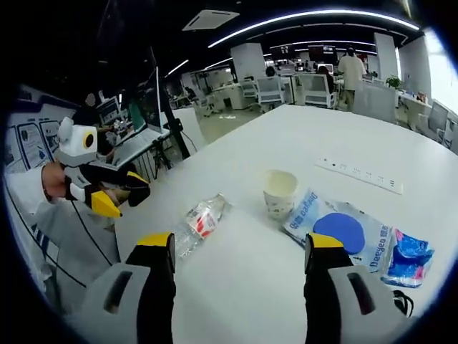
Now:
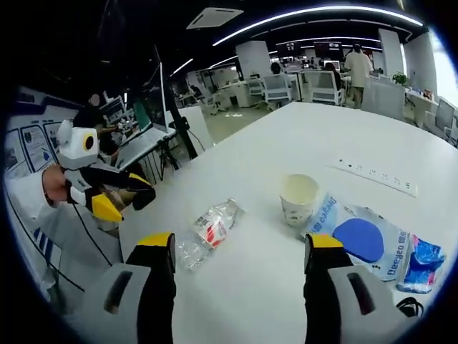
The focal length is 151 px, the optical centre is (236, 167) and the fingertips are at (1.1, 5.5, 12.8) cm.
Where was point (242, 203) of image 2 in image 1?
[230, 198]
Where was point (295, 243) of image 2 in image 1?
[279, 235]
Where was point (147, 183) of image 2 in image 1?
[143, 181]
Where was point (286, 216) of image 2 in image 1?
[269, 209]
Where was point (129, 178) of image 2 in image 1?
[127, 175]
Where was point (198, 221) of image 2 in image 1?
[189, 213]
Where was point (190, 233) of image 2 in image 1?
[182, 224]
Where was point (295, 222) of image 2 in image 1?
[277, 215]
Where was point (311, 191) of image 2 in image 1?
[291, 186]
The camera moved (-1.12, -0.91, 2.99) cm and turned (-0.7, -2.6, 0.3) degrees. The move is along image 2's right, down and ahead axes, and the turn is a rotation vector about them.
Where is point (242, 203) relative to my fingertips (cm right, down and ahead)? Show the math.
Match in image 1: (230, 198)
Lens distortion: small
With the camera's turn undone = (230, 198) rotated by (0.7, 2.6, -0.3) degrees = (237, 196)
Disparity in y = 196 - 203 = -7 px, too small to triangulate
Depth by eye ≈ 34.0 cm
Right of the camera ≈ 1.4 cm
Down from the camera ≈ 8.3 cm
From the fingertips = (right, down, depth) - fingertips = (1.4, 8.3, 34.0) - (1.1, 5.5, 12.8) = (0.3, 2.8, 21.2) cm
Between the fingers? no
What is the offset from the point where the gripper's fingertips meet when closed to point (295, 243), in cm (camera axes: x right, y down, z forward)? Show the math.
Match in image 1: (279, 235)
Lens distortion: too large to triangulate
Depth by eye ≈ 22.6 cm
Right of the camera ≈ 10.3 cm
Down from the camera ≈ 13.3 cm
From the fingertips = (right, down, depth) - fingertips = (10.3, 13.3, 22.6) - (1.1, 5.5, 12.8) = (9.2, 7.8, 9.8) cm
Between the fingers? no
